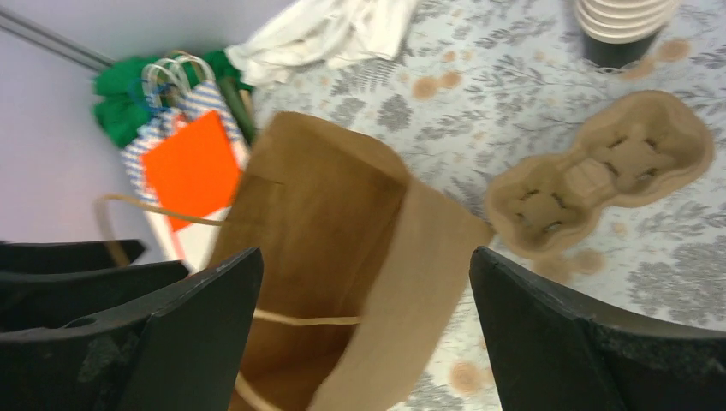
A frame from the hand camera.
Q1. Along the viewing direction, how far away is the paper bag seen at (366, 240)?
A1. 477 mm

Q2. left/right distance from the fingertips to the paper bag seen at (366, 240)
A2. right by 1 mm

